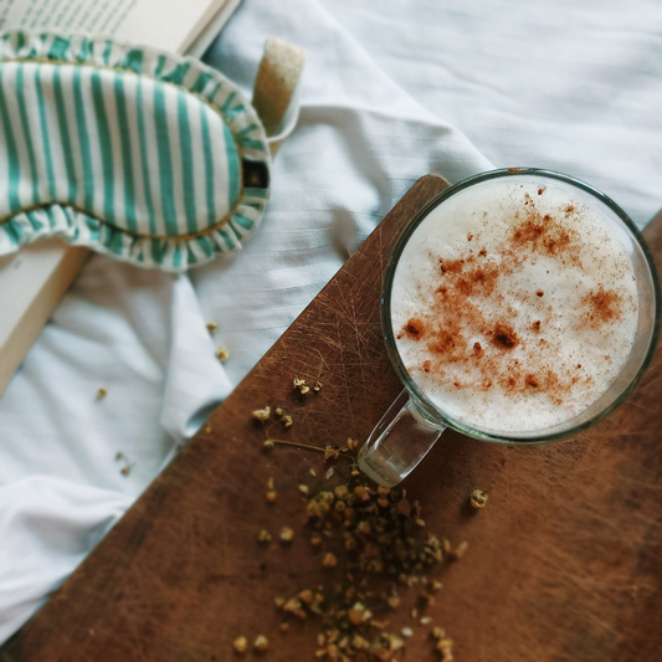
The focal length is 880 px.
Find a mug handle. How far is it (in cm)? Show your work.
Pixel: (398, 442)
Endpoints: (373, 480), (420, 411)
Apparent size = sqrt((420 - 373)^2 + (480 - 411)^2) = 83 px
Real size: about 2.7 cm
Depth = focal length * real size / apparent size = 880 * 2.7 / 83 = 28.6 cm
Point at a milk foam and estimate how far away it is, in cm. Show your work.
Pixel: (513, 307)
Endpoints: (513, 180), (513, 431)
Apparent size = 431 - 180 = 251 px
Real size: about 7.9 cm
Depth = focal length * real size / apparent size = 880 * 7.9 / 251 = 27.7 cm
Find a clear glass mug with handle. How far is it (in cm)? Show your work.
Pixel: (432, 419)
Endpoints: (365, 473), (634, 225)
Apparent size = sqrt((634 - 365)^2 + (473 - 225)^2) = 366 px
Real size: about 11.7 cm
Depth = focal length * real size / apparent size = 880 * 11.7 / 366 = 28.1 cm
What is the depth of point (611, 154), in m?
0.336
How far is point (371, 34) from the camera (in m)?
0.348
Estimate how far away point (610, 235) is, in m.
0.280
